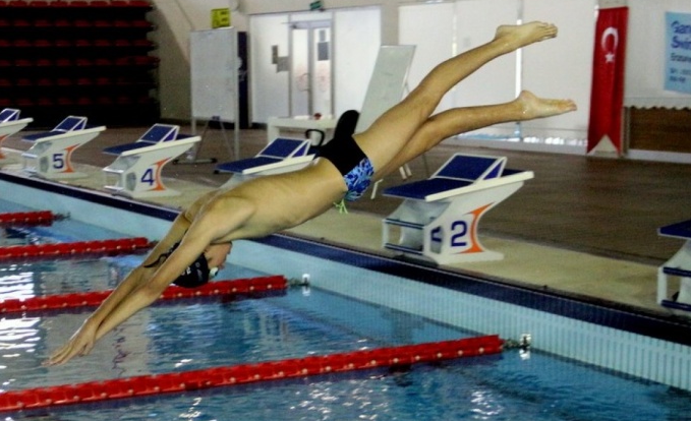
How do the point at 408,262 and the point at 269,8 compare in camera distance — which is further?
the point at 269,8

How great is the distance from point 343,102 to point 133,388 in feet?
45.4

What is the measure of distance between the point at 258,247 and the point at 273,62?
12.3 metres

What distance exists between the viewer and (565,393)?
5175 millimetres

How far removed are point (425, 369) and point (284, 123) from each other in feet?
23.0

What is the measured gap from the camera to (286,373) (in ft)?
17.4

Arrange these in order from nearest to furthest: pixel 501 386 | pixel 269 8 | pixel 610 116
pixel 501 386, pixel 610 116, pixel 269 8

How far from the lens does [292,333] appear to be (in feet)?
20.8

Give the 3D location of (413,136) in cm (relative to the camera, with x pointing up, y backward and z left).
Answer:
(33, -479, -30)

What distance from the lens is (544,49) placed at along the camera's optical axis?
14624 millimetres

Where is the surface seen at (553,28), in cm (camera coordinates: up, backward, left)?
(79, -469, -90)

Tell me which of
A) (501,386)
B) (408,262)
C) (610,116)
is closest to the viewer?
(501,386)

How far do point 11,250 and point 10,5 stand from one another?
14399mm

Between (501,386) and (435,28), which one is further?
(435,28)

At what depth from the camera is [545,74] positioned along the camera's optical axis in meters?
14.7

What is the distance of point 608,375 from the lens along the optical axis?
545 centimetres

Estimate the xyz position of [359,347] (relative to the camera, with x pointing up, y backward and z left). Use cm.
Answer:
(-76, -601, -8)

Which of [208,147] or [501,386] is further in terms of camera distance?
[208,147]

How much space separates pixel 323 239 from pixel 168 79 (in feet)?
52.4

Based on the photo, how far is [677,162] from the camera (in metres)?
12.9

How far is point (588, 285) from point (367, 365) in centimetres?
138

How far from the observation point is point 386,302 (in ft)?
23.0

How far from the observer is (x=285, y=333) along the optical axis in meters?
6.33
